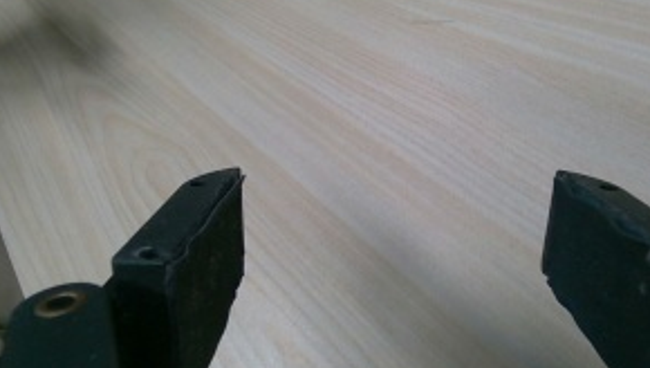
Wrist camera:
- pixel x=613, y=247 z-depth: 75 mm
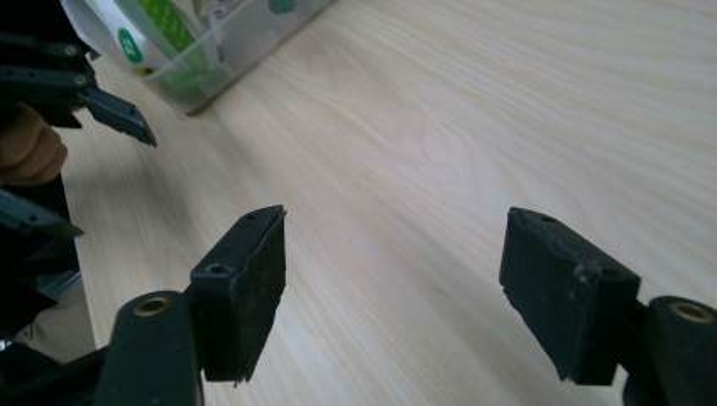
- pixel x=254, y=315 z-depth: 76 mm
